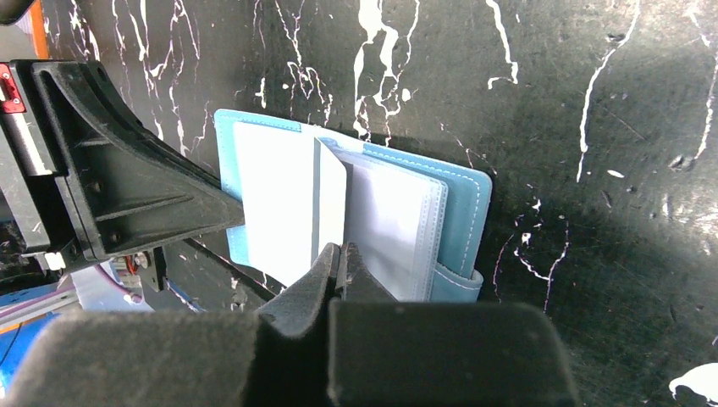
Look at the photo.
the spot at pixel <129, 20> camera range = 27.0 cm.
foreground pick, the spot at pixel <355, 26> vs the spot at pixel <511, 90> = The spot at pixel <511, 90>.
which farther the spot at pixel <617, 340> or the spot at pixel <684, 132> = The spot at pixel <617, 340>.
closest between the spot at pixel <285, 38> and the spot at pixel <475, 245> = The spot at pixel <475, 245>.
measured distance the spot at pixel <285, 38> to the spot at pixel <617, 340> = 19.0 cm.
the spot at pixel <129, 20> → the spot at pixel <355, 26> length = 21.2 cm.
